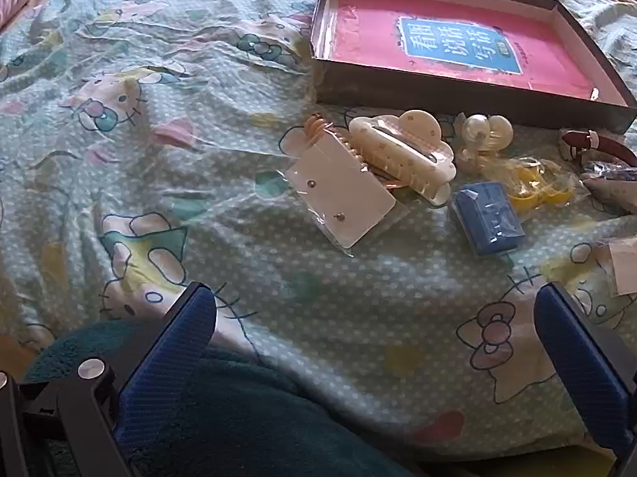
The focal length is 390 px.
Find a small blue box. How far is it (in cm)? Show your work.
Position in the image: (484, 210)
Edge pixels: (471, 183), (503, 252)
Size in the image = √((503 - 471)² + (252 - 183)²) = 76 px
Actual size ≈ 4.5 cm
Distance = focal length × actual size / size in the image = 390 × 4.5 / 76 = 23.1 cm
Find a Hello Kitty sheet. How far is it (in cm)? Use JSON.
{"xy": [117, 164], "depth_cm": 23.8}
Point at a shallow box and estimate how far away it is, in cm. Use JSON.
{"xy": [399, 39], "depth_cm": 36.5}
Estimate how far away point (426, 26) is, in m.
0.392
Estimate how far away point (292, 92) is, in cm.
30.7
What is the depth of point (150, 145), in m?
0.243
